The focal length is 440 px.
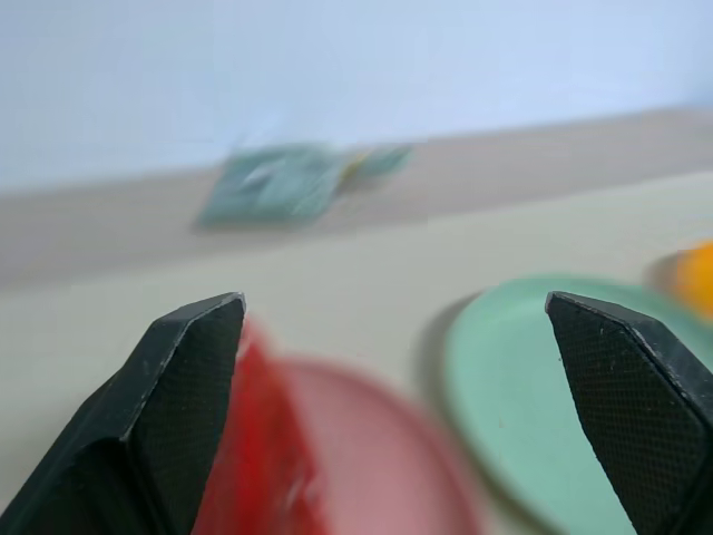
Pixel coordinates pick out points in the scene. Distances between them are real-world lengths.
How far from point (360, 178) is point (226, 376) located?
45.7cm

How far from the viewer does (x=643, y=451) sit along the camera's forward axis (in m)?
0.069

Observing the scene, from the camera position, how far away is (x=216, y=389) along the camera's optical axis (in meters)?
0.082

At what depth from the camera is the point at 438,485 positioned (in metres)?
0.218

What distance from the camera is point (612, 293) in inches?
12.71

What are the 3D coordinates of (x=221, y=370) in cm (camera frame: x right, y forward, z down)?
(-2.6, 8.6, 2.0)

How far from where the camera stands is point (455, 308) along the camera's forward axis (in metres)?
0.332

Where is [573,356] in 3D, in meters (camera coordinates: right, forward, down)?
(0.046, 0.092, 0.018)

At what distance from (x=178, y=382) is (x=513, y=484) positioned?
0.205 metres

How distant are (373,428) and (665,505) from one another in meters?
0.189

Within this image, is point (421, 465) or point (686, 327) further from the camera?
point (686, 327)

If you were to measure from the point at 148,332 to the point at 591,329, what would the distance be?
0.081 metres

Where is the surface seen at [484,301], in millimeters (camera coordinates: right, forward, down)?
(96, 331, 24)

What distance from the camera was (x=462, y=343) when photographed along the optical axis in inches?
11.89

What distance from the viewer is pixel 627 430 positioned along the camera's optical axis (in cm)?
7.2

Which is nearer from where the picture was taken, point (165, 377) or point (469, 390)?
point (165, 377)

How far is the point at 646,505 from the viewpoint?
68 mm

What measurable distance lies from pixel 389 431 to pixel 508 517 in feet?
0.229

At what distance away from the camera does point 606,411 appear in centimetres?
7.9

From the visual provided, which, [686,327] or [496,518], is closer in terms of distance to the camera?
[496,518]

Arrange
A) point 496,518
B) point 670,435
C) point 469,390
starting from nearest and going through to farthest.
1. point 670,435
2. point 496,518
3. point 469,390

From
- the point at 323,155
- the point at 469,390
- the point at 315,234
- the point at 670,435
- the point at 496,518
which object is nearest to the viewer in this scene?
the point at 670,435

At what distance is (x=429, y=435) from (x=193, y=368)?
0.631 feet
